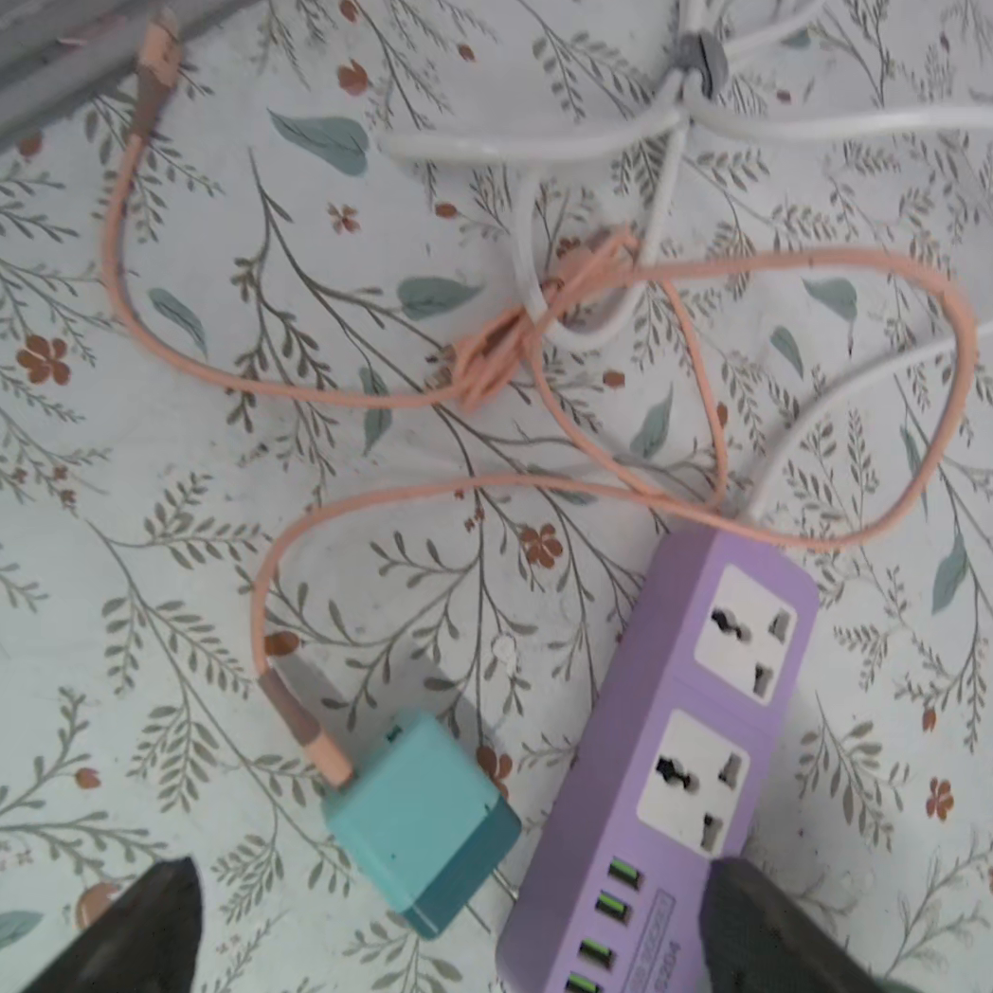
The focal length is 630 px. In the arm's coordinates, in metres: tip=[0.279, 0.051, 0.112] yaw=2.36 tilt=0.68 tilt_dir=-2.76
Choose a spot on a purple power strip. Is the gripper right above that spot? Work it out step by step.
Purple power strip: pixel (685, 725)
Spot straight below the gripper: (378, 778)
Gap right in the image ≈ 0.091 m
Gap up in the image ≈ 0.010 m
Image right, in the arm's axes = (cos(yaw), sin(yaw)) = (cos(2.36), sin(2.36)) = (-0.710, 0.704)
Image up, in the arm's axes = (-sin(yaw), cos(yaw)) = (-0.704, -0.710)
Move = gap right × image right + gap up × image up = 0.091 × (-0.710, 0.704) + 0.010 × (-0.704, -0.710) = (-0.072, 0.057) m
Goal = tip + move = (0.279, 0.051) + (-0.072, 0.057) = (0.207, 0.108) m
Length of the move = √((-0.072)² + 0.057²) = 0.092 m
Lined up (within 0.02 m)? 0.092 ≥ 0.02, so no
